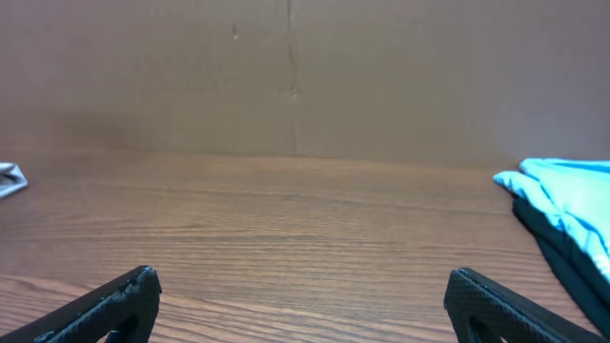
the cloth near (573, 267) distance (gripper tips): 40.1 cm
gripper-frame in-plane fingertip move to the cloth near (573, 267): right by 30.4 cm / down by 17.1 cm
